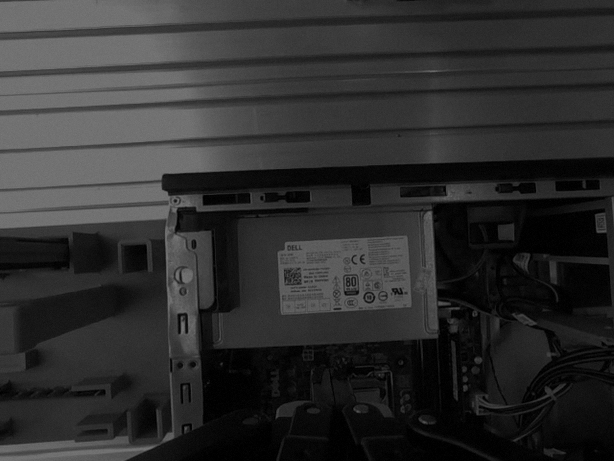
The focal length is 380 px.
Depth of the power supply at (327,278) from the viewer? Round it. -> The camera is 9 inches from the power supply at (327,278).
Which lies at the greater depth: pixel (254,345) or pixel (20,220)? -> Looks like pixel (20,220).
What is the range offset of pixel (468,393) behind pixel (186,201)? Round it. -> The gap is 5 inches.
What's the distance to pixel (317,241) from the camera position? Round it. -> Approximately 9 inches.
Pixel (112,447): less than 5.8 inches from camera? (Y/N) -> N
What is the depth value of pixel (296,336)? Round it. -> It's about 9 inches away.
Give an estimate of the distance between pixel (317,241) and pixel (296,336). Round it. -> Approximately 2 inches.
